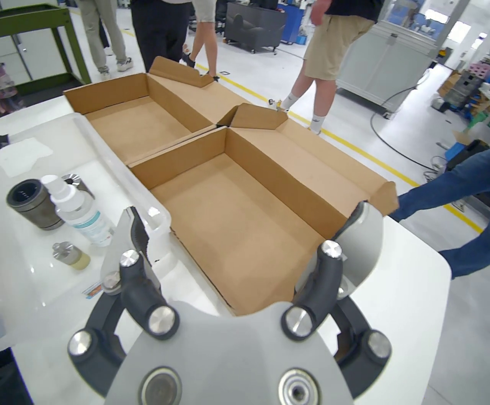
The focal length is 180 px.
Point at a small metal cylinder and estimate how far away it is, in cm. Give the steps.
Pixel: (70, 256)
Endpoints: (53, 245), (88, 264)
Span in the image = √((88 − 53)² + (264 − 245)²) = 40 px
Real span ≈ 5.5 cm
Distance from the camera = focal length × real span ÷ span in the image = 180 × 5.5 ÷ 40 = 24.8 cm
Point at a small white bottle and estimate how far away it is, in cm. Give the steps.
Pixel: (83, 215)
Endpoints: (65, 222), (89, 194)
Span in the image = √((89 − 65)² + (222 − 194)²) = 37 px
Real span ≈ 4.3 cm
Distance from the camera = focal length × real span ÷ span in the image = 180 × 4.3 ÷ 37 = 20.9 cm
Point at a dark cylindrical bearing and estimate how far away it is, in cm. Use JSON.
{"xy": [33, 206], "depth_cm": 24.3}
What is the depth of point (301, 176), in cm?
34.4
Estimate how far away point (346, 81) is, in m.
2.362
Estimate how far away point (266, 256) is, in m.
0.305
